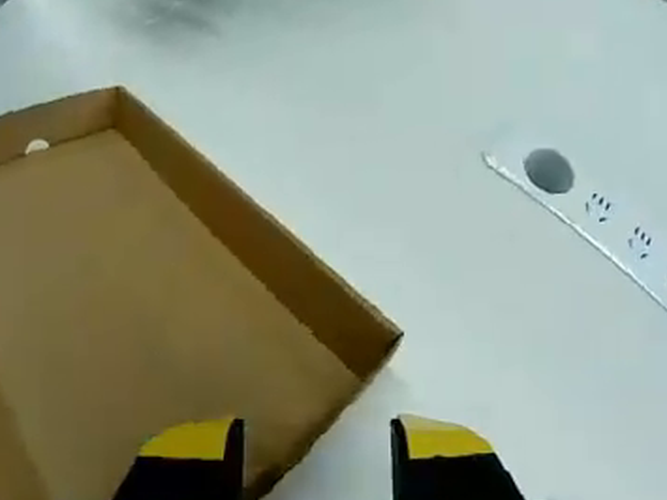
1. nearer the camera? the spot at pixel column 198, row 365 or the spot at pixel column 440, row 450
spot at pixel column 440, row 450
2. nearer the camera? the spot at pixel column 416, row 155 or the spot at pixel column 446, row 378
spot at pixel column 446, row 378
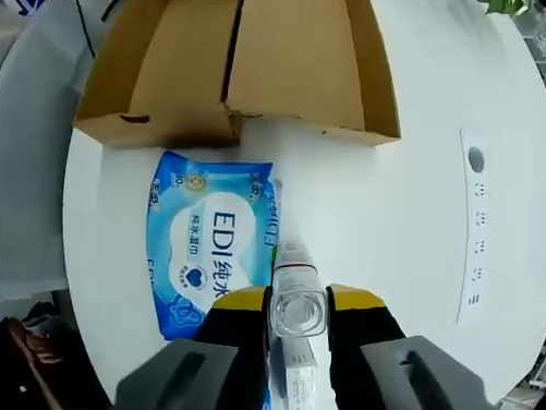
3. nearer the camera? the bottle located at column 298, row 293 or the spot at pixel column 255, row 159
bottle located at column 298, row 293
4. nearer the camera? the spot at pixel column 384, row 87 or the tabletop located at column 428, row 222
spot at pixel column 384, row 87
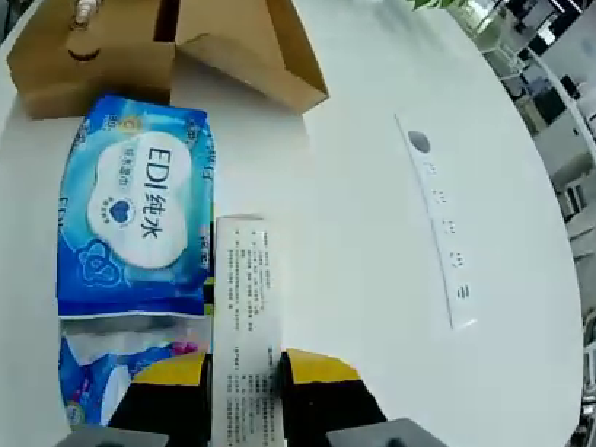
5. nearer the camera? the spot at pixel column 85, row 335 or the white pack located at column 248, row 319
white pack located at column 248, row 319
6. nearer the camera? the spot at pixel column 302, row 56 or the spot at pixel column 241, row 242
spot at pixel column 241, row 242
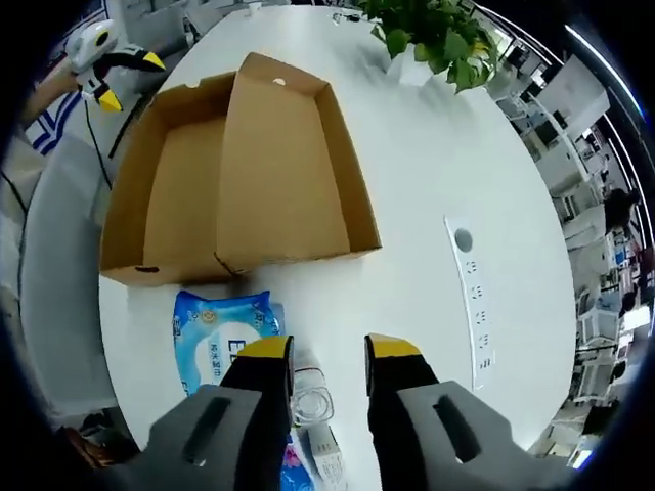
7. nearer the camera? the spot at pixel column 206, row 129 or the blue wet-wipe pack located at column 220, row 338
blue wet-wipe pack located at column 220, row 338
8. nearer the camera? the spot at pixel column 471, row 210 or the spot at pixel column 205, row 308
spot at pixel column 205, row 308
